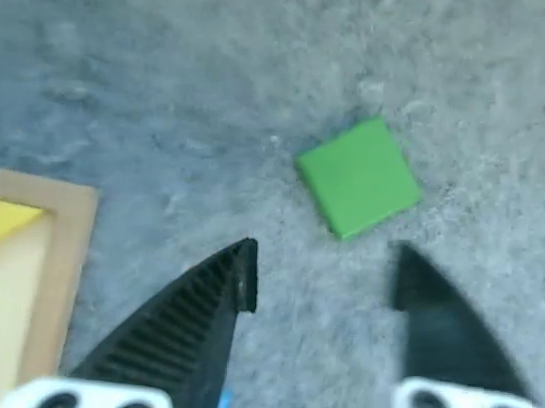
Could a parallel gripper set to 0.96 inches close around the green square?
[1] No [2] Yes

1

